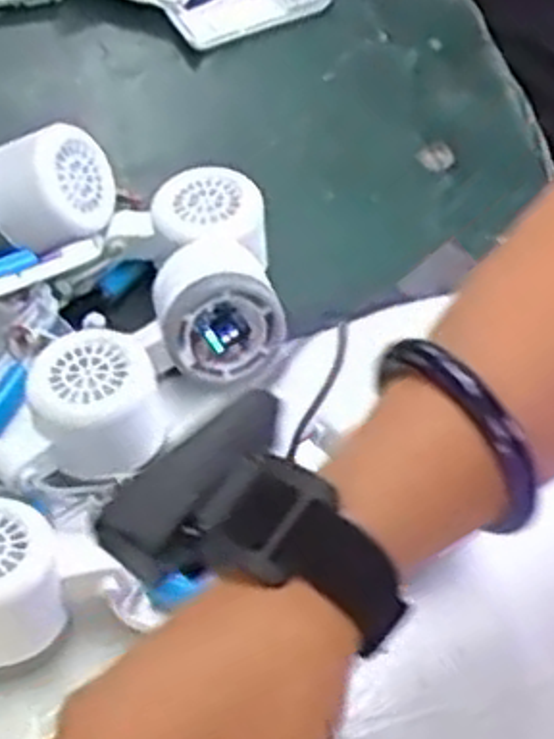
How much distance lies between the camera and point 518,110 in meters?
0.746

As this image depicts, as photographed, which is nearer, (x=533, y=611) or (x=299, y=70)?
(x=533, y=611)

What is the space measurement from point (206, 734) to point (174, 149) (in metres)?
0.494

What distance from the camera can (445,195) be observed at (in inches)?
27.77

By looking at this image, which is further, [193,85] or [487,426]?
[193,85]

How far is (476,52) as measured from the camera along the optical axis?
78.2 centimetres

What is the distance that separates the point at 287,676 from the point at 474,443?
9.0cm

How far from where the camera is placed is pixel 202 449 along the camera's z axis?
0.395 m

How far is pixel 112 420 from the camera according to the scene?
538 mm

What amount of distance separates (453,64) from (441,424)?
0.476 meters

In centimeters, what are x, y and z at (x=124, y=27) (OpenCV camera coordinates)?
(-10.1, -22.2, 82.3)

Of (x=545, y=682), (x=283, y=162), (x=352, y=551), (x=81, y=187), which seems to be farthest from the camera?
(x=283, y=162)

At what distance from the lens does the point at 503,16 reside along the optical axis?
104.6 cm

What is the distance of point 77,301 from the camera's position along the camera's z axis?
650mm

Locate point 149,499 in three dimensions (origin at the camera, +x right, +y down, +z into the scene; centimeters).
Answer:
(-4.1, 4.1, 38.2)

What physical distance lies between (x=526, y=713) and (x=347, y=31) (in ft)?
1.628

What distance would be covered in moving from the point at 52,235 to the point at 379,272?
0.582 ft

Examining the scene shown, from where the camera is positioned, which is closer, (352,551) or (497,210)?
(352,551)

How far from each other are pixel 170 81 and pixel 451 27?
181mm

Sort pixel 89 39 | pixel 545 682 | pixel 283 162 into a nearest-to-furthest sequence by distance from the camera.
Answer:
pixel 545 682
pixel 283 162
pixel 89 39

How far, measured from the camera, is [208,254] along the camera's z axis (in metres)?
0.616

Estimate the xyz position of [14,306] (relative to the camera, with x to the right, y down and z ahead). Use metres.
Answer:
(-0.133, -0.031, 0.621)

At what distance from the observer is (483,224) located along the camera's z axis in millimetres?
690
